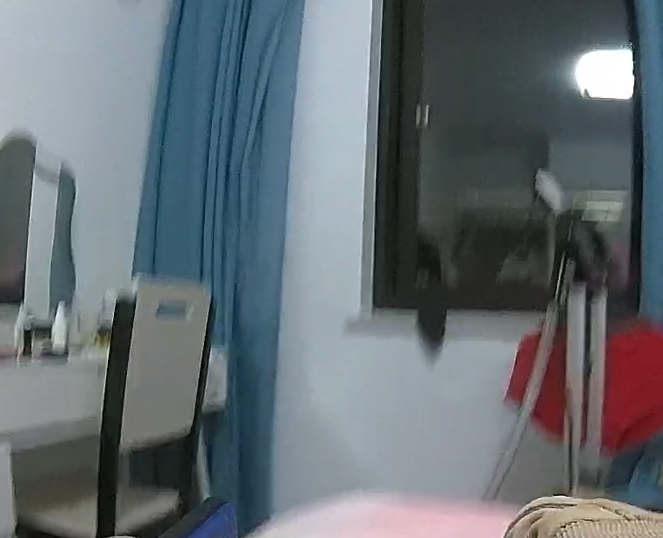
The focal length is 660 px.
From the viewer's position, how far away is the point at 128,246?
203.2cm

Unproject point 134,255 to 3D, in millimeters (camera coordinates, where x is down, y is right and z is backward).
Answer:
(-52, -634, -2053)

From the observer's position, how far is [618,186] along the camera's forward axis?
5.732ft

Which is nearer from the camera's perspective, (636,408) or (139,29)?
(636,408)

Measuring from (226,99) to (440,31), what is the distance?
0.71 metres

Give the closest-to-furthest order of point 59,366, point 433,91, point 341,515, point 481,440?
point 341,515, point 59,366, point 481,440, point 433,91

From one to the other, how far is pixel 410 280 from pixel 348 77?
2.167 feet

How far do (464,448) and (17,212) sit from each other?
134.1 cm

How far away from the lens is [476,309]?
180.1 centimetres

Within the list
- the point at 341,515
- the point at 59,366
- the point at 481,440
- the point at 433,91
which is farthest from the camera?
the point at 433,91

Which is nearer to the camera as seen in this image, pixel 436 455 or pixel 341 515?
pixel 341 515

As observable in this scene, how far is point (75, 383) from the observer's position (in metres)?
1.26

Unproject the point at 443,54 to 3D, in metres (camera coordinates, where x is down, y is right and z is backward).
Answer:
(-0.693, 0.346, -2.002)

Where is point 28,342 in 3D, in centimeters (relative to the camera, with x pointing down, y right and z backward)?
(15.0, -69.4, -138.1)

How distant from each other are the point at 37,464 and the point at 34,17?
3.823ft

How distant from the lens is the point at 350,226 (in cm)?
193.9

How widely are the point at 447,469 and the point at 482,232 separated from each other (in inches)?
27.51

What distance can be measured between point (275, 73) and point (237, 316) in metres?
0.76

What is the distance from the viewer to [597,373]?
1263 mm

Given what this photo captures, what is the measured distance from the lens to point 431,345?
1.80m

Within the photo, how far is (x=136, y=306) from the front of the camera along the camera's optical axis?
1.26 m

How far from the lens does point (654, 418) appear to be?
1235 millimetres

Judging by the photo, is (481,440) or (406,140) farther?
(406,140)
